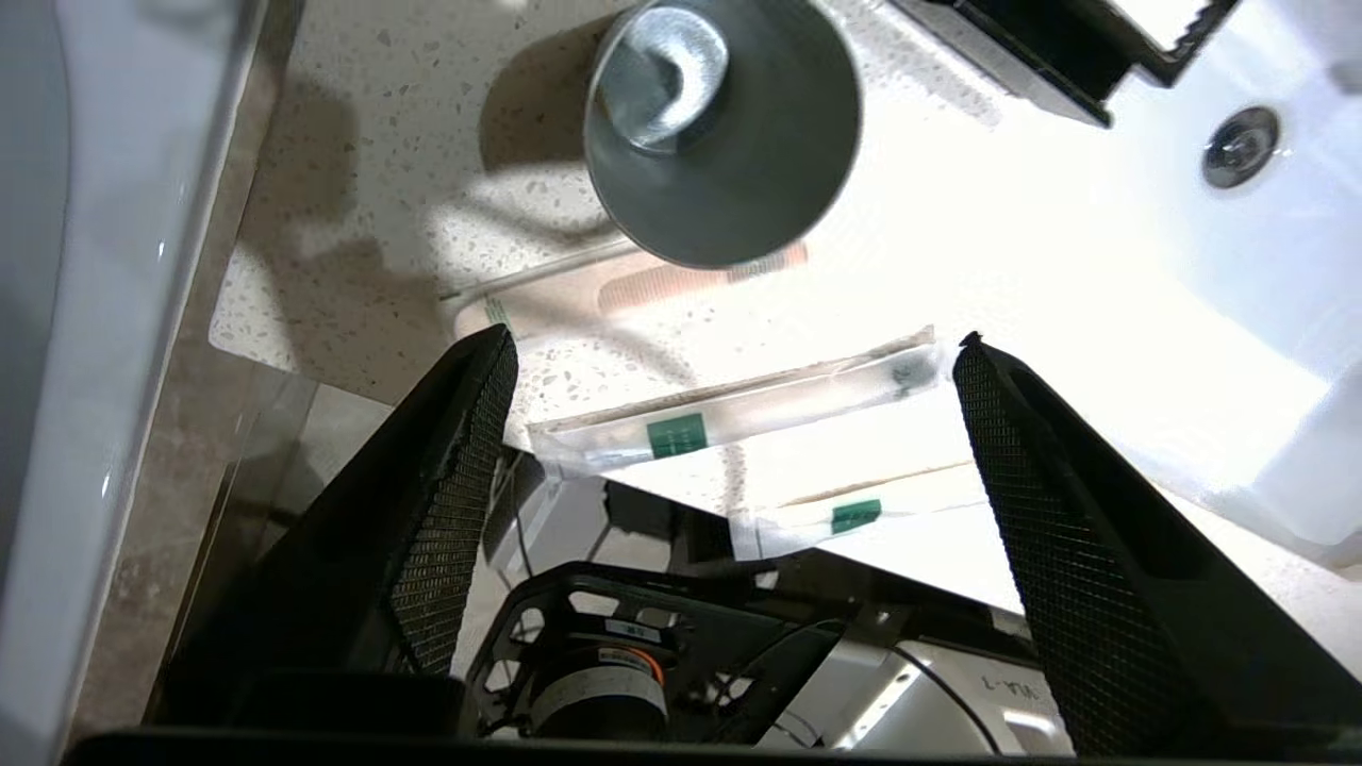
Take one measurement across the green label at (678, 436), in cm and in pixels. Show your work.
Physical size ≈ 2.8 cm
Edges: (650, 443), (704, 430)
Apparent size = √((704 - 650)² + (443 - 430)²) = 56 px
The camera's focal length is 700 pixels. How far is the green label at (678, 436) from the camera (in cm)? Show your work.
Distance = focal length · physical size / apparent size = 700 · 2.8 / 56 = 35.0 cm
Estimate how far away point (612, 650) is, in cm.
44.5
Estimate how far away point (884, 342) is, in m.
0.364
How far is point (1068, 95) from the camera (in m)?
0.264
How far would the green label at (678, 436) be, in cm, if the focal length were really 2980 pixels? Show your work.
Distance = focal length · physical size / apparent size = 2980 · 2.8 / 56 = 149.0 cm
